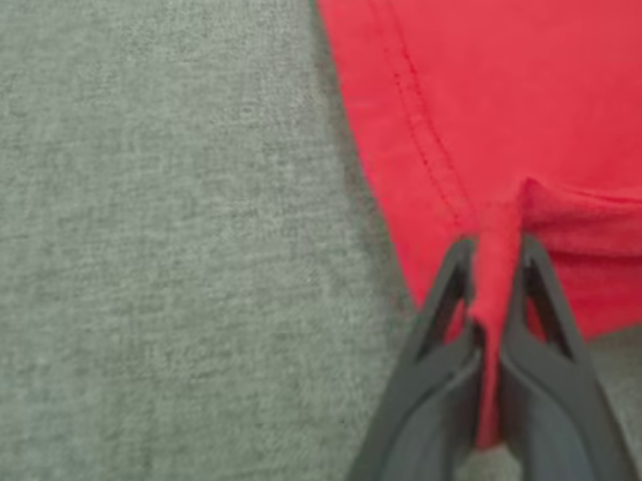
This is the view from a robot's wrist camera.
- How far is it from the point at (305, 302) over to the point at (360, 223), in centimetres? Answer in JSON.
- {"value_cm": 2.2}
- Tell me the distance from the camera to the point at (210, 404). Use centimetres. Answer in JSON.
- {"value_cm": 12.7}
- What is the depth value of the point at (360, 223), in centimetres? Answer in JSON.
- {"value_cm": 14.8}
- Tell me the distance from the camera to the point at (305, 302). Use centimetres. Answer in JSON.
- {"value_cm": 13.8}
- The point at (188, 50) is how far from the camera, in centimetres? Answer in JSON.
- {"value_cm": 19.1}
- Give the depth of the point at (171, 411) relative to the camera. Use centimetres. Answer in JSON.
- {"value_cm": 12.8}
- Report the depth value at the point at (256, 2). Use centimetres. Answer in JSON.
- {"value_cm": 20.6}
